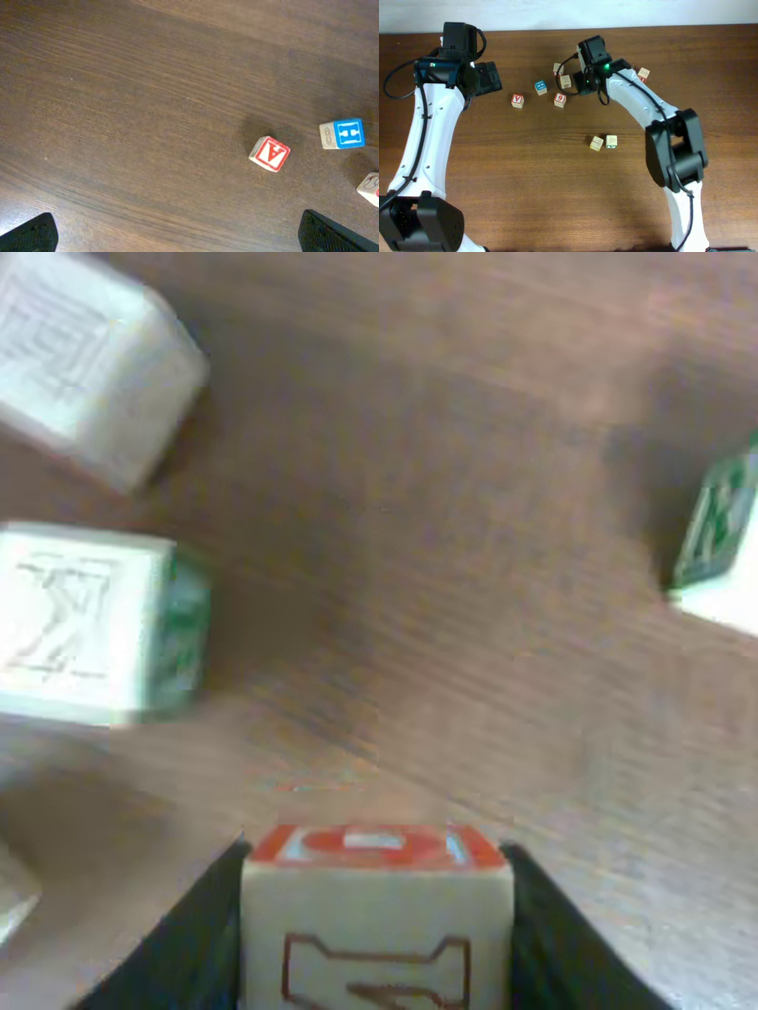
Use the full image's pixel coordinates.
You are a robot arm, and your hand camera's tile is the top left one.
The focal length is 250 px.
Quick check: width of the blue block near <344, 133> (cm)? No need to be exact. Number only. 3
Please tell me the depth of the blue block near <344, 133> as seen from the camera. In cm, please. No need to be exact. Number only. 27
